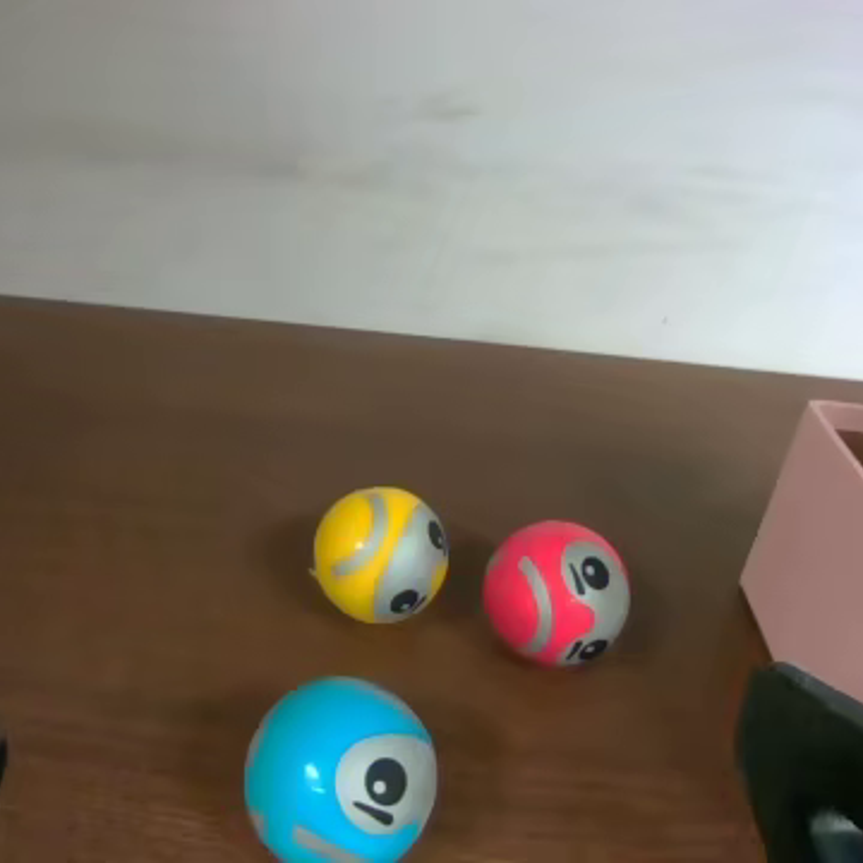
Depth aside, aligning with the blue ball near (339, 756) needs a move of 0.01 m to the left and 0.11 m down.
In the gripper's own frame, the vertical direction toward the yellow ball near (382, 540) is down.
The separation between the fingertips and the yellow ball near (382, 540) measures 0.23 m.
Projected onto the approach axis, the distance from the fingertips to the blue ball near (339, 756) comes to 0.09 m.
